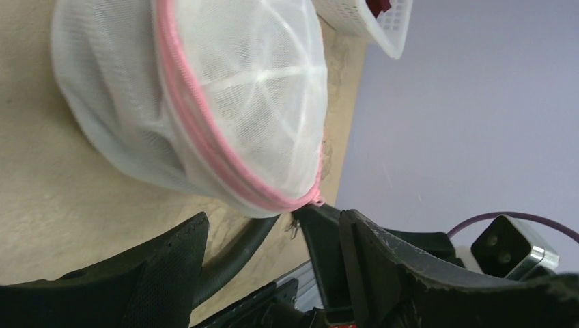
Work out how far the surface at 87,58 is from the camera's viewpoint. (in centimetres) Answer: 13.4
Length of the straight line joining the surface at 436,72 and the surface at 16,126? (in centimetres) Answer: 66.1
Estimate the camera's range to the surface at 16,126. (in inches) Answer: 6.2
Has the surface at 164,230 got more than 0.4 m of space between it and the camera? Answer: no
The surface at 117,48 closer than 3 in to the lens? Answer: no
